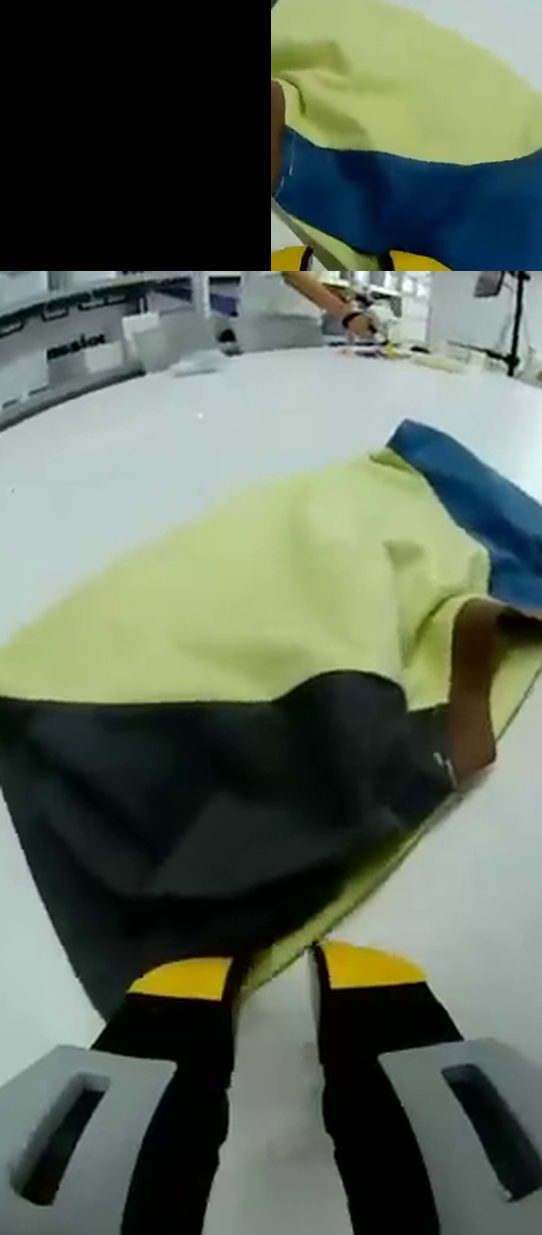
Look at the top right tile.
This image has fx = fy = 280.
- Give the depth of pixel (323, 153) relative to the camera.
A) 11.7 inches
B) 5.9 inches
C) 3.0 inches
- B
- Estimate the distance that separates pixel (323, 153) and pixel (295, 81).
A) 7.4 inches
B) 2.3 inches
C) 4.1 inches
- B
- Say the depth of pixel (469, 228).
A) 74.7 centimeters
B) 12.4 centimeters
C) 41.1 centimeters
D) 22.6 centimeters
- B
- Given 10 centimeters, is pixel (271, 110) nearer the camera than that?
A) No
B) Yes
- A
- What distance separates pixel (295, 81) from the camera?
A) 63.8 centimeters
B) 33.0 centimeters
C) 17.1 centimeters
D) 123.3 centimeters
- C
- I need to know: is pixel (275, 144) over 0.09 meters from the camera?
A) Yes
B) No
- A
